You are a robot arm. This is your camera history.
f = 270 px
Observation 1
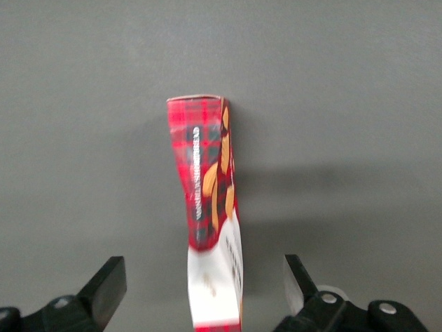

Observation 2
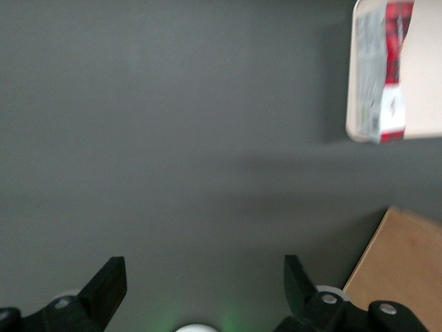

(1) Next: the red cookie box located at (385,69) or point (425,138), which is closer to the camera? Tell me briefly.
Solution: the red cookie box located at (385,69)
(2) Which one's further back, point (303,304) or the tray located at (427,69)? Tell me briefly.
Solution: the tray located at (427,69)
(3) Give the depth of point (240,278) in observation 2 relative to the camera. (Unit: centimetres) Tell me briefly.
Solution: Estimated at 64.3 cm.
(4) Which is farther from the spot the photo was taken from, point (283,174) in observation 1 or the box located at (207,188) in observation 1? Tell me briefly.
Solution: That's point (283,174) in observation 1.
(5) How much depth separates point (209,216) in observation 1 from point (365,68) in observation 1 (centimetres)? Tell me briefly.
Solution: Looks like 6.7 cm.
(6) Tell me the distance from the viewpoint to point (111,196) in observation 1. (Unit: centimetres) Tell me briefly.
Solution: 31.9 cm from the camera.
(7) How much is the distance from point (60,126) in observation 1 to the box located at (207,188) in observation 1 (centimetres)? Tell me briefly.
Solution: I get 20.6 cm.
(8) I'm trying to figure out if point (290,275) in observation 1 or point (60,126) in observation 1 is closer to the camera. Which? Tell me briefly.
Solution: Point (290,275) in observation 1 sits closer.
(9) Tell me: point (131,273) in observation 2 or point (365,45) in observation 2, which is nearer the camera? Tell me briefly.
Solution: Looks like point (365,45) in observation 2.
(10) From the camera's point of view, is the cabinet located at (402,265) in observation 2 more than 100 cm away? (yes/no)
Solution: No
